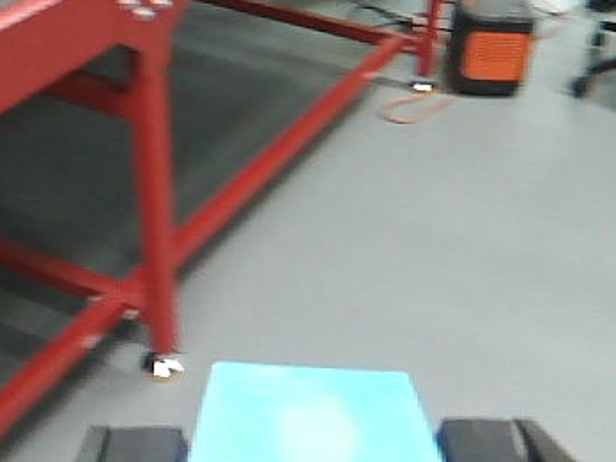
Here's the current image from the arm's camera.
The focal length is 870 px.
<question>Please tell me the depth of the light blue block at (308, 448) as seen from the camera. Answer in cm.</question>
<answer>10.4 cm</answer>
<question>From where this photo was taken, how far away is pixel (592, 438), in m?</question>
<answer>1.530 m</answer>
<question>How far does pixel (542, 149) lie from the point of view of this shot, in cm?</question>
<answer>231.6 cm</answer>
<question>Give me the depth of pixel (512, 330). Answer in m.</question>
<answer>1.748 m</answer>
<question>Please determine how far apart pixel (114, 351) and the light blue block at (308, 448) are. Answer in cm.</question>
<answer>160.6 cm</answer>
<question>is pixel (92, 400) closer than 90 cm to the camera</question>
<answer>no</answer>
